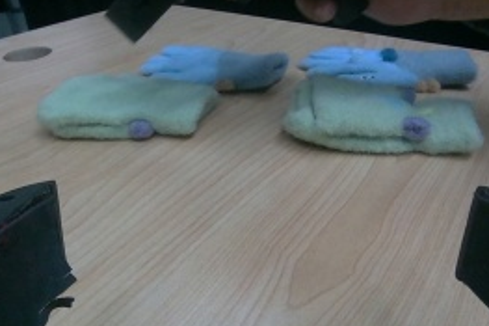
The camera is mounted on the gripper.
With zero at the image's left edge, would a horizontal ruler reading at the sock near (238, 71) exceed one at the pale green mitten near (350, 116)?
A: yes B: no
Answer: B: no
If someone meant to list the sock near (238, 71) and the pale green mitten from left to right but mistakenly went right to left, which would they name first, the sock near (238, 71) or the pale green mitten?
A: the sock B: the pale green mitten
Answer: B: the pale green mitten
